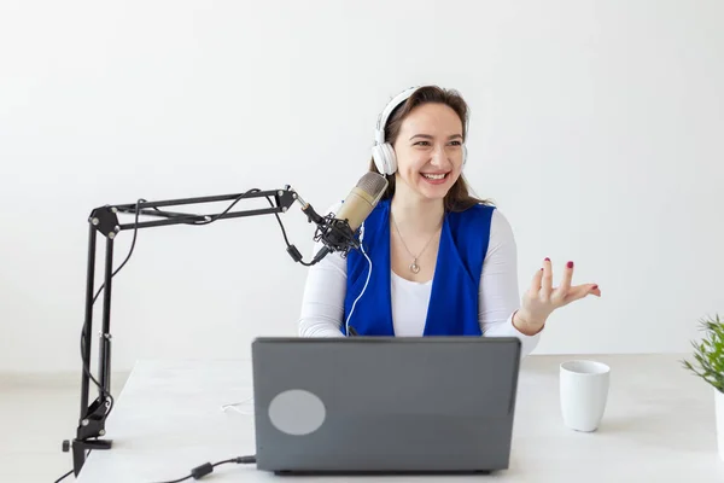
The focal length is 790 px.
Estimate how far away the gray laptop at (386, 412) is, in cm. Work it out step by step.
Opposite edges: (253, 401), (516, 401)
Actual size parallel to the image plane ≈ 38.9 cm
Size in pixels = 516 − 253 = 263 px
Depth = focal length × actual size / size in pixels = 790 × 38.9 / 263 = 116.8 cm
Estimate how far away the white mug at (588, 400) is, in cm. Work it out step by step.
Opposite edges: (584, 360), (584, 432)
Actual size parallel to the image plane ≈ 12.8 cm
Size in pixels = 432 − 360 = 72 px
Depth = focal length × actual size / size in pixels = 790 × 12.8 / 72 = 140.4 cm
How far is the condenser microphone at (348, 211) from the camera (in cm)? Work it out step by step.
Opposite edges: (383, 176), (315, 261)
Actual size parallel to the image plane ≈ 20.1 cm
Size in pixels = √((383 − 315)² + (261 − 176)²) = 109 px
Depth = focal length × actual size / size in pixels = 790 × 20.1 / 109 = 145.7 cm
